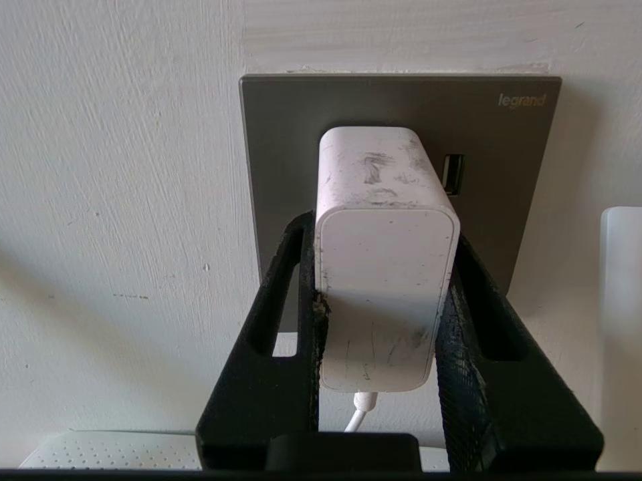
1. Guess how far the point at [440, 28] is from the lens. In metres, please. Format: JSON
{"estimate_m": 0.116}
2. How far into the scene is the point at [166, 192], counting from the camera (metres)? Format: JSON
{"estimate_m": 0.141}
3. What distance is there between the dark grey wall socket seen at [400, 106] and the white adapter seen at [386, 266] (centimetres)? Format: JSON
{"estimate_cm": 4.8}
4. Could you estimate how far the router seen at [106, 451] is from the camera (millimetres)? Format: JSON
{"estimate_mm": 191}
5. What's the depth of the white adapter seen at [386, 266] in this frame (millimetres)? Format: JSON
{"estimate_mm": 95}
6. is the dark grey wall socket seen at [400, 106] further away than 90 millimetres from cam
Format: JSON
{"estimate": true}
